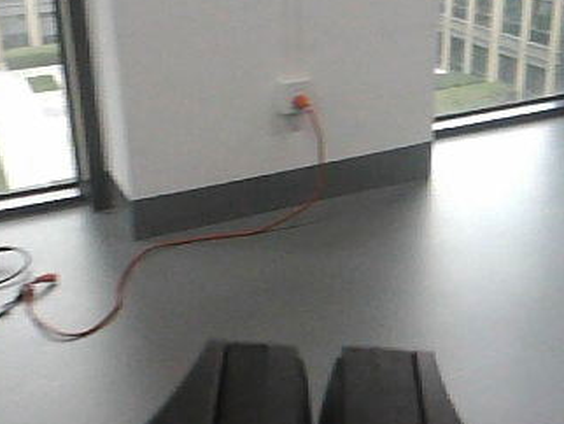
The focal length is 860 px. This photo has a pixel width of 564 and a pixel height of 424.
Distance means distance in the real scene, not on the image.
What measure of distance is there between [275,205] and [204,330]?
26.49 inches

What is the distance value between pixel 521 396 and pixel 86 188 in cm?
137.8

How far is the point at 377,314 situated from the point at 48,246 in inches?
35.62

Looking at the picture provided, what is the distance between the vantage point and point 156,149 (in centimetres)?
228.7

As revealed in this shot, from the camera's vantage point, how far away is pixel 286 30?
2312 millimetres

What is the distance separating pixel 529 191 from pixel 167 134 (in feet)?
3.303

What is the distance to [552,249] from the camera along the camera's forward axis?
81.09 inches

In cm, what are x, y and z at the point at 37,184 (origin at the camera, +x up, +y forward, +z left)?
(7.9, 252.7, 71.0)

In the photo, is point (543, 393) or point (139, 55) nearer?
point (543, 393)

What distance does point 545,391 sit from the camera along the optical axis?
1.592m

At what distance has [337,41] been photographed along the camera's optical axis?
239.2 cm

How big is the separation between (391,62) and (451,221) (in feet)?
1.754

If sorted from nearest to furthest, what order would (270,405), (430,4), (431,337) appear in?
(270,405) < (431,337) < (430,4)

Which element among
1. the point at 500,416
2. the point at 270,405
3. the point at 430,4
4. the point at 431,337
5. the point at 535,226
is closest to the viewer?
the point at 270,405

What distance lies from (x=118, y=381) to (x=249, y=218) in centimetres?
78.1

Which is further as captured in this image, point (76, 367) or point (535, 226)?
point (535, 226)

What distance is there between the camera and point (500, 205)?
2327mm

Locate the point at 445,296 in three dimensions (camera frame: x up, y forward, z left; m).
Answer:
(-0.188, 1.902, -0.361)

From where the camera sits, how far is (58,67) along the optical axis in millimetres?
2524

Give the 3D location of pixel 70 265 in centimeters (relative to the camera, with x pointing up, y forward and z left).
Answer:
(-13.1, 212.6, 51.7)

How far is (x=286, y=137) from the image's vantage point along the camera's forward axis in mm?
2423

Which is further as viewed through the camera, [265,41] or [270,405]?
[265,41]

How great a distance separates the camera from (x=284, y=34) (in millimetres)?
2313
